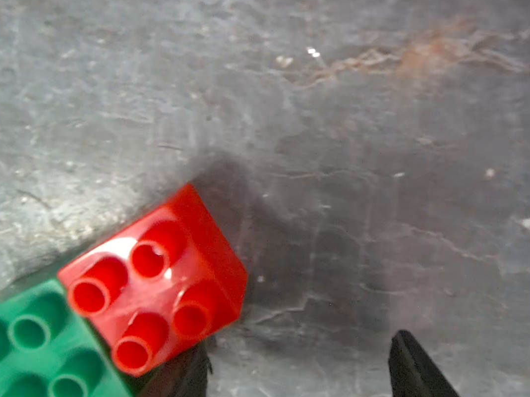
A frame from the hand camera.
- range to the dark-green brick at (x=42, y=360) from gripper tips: 6 cm.
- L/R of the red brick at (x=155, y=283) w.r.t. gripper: Left.
